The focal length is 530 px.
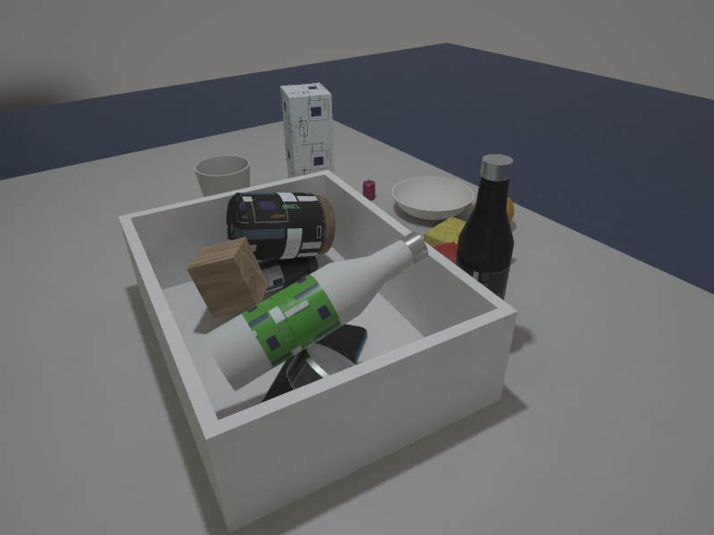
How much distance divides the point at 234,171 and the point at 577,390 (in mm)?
636

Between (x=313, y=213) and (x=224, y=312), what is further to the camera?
(x=313, y=213)

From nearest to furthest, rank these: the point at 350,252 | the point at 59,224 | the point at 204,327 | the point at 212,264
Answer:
the point at 212,264, the point at 204,327, the point at 350,252, the point at 59,224

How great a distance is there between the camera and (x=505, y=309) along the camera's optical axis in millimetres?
501

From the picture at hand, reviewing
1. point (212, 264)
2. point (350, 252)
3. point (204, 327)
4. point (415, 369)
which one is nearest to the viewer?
point (415, 369)

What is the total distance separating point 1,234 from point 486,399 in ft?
2.709

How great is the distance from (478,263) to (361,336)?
0.560 ft

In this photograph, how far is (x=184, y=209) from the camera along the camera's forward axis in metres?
0.696

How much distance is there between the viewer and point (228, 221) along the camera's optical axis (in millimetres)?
700

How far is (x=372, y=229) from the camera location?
2.262 feet

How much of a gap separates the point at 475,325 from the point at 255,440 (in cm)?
21.7

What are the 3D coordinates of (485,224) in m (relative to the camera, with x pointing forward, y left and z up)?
(0.546, -0.133, 0.045)

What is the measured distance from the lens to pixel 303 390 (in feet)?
1.365

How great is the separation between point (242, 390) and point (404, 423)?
0.617 ft

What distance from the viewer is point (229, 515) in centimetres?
43.2

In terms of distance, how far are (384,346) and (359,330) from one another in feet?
0.122

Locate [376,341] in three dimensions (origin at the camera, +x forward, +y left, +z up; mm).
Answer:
(640, -23, -91)

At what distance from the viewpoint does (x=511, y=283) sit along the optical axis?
2.453 feet

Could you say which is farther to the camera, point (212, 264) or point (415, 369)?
point (212, 264)

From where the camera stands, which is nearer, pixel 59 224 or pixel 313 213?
pixel 313 213

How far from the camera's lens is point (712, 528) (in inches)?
17.44

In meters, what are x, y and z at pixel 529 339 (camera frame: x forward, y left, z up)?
(0.646, -0.212, -0.088)

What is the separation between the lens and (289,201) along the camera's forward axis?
67.5 centimetres
